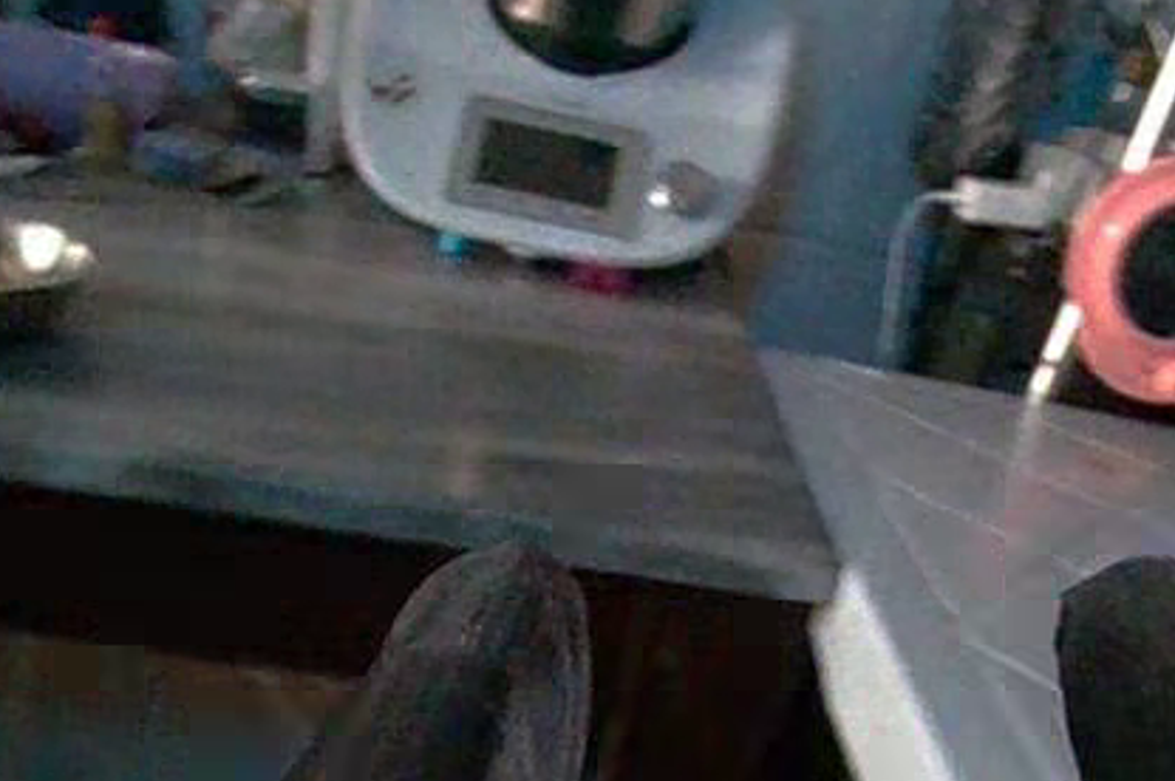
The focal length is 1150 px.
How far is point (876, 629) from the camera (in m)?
0.358
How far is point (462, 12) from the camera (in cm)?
72.2
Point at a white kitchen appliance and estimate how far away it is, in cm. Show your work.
Pixel: (573, 74)
Edges: (341, 73), (788, 73)
Apparent size = 788 − 341 = 447 px
Physical size ≈ 28.0 cm
Depth = focal length × physical size ÷ apparent size = 1150 × 28.0 ÷ 447 = 72.0 cm
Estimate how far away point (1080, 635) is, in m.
0.097
